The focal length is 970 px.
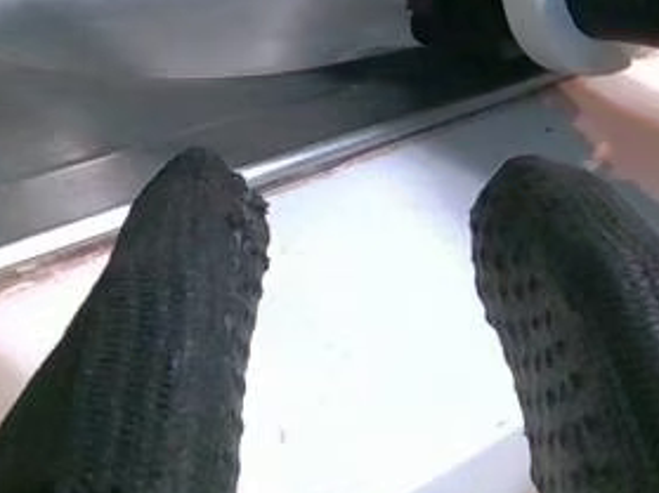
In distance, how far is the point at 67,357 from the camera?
70 mm

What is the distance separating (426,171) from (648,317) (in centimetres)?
13.0

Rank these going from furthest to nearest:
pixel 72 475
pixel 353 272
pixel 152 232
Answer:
pixel 353 272 → pixel 152 232 → pixel 72 475

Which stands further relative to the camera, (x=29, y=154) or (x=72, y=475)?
(x=29, y=154)

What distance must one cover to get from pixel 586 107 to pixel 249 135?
8.5cm

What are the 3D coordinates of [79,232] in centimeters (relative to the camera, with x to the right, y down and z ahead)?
(-4.3, -0.2, 16.5)

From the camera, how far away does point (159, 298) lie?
7.4 centimetres

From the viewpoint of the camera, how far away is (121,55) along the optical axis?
55.5cm

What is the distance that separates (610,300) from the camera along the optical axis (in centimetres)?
7.4

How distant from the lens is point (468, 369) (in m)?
0.165

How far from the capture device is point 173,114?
198 mm

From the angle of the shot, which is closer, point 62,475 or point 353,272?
point 62,475

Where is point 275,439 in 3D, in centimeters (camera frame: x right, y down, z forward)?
(-0.8, 2.9, 14.7)

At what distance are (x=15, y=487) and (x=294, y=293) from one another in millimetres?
106

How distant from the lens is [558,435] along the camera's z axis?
79 millimetres

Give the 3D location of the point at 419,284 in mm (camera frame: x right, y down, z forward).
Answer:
(16, 7, 176)

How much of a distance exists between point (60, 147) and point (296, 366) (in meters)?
0.066

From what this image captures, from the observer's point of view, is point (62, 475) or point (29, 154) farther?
point (29, 154)

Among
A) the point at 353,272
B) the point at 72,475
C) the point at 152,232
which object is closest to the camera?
the point at 72,475

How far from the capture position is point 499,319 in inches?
3.83

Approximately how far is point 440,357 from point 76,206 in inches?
2.71

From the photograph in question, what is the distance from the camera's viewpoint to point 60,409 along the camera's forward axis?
6.6 cm

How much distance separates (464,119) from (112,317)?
0.500 feet
